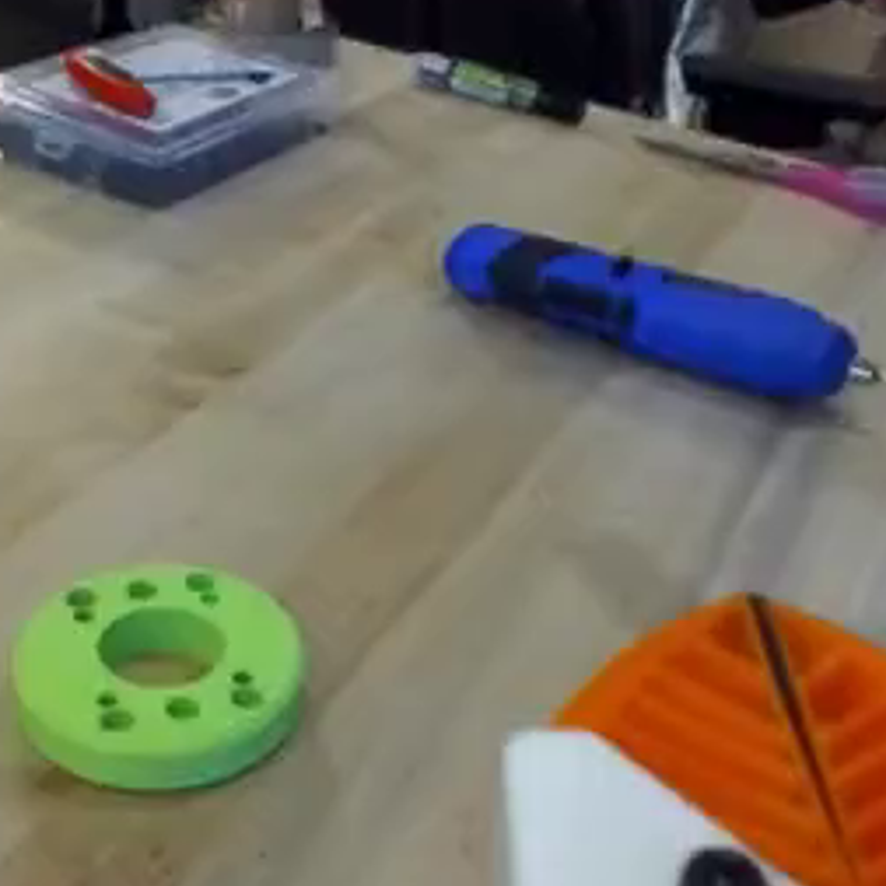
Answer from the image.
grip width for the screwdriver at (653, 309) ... 1.7 inches
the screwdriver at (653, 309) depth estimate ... 23.9 inches
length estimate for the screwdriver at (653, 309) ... 8.3 inches
